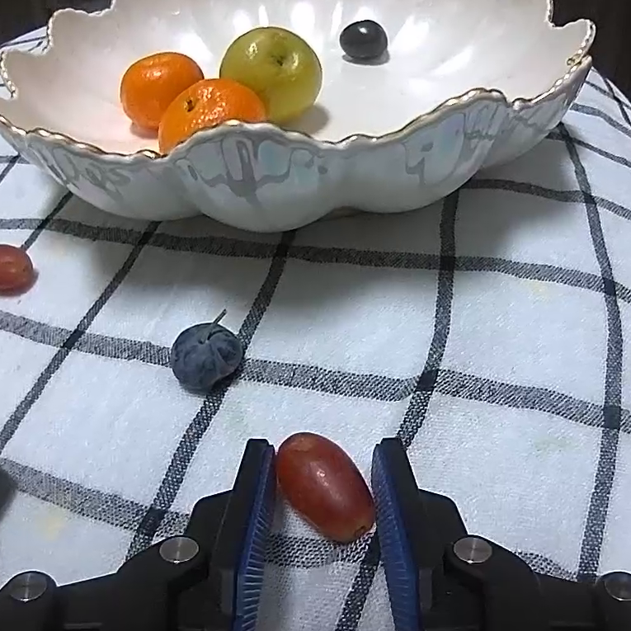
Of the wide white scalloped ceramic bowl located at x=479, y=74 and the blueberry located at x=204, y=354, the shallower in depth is the blueberry.
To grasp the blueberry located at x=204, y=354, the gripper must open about 2 centimetres.
